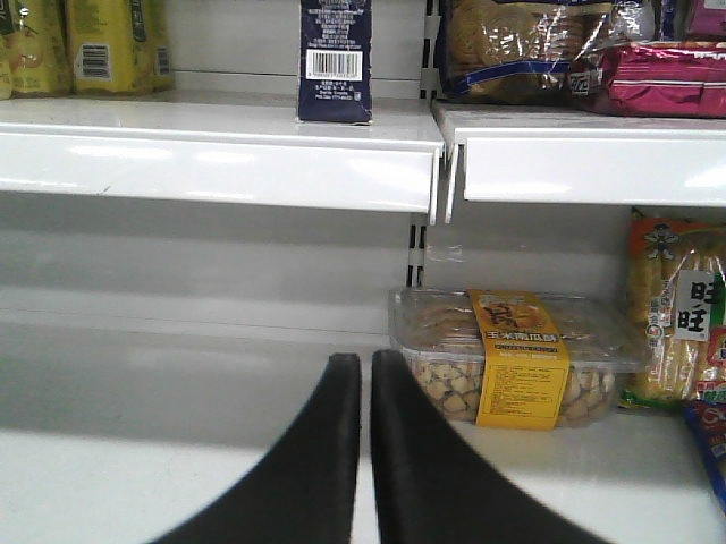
**What is the depth value of the spot at pixel [66, 209]? (in millimetres)**
661 millimetres

**Camera-to-spot at pixel [288, 278] range? (in millimetres)**
665 millimetres

**Given the cookies located at [335, 64] and the spot at pixel [535, 314], return the one farther from the camera.**
the spot at pixel [535, 314]

